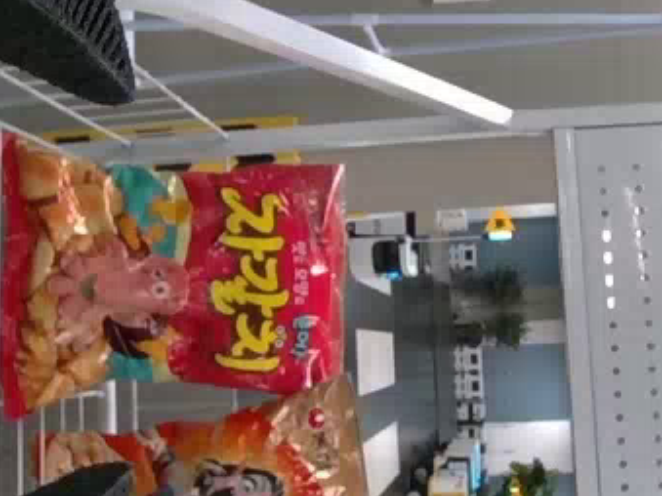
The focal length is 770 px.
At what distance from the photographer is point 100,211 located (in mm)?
498

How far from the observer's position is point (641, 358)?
510 mm

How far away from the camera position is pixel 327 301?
0.542 metres

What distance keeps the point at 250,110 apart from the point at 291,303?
1269mm

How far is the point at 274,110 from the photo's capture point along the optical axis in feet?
5.632

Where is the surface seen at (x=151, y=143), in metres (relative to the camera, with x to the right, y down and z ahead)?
(-0.127, -0.075, 0.577)

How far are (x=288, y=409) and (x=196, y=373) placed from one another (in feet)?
0.212

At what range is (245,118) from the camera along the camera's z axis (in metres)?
1.749

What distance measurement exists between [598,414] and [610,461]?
33mm

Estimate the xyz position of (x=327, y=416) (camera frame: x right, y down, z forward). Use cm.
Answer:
(-0.2, 11.5, 52.4)

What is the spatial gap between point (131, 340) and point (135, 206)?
0.281 ft

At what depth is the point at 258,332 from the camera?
0.509 metres

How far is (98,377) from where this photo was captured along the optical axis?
0.501 m

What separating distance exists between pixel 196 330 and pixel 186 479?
97 millimetres

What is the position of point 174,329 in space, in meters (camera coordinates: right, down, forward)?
(-0.098, 0.052, 0.503)

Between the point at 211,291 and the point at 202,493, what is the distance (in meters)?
0.130

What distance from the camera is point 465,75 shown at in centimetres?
157.1

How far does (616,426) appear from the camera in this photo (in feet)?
1.664
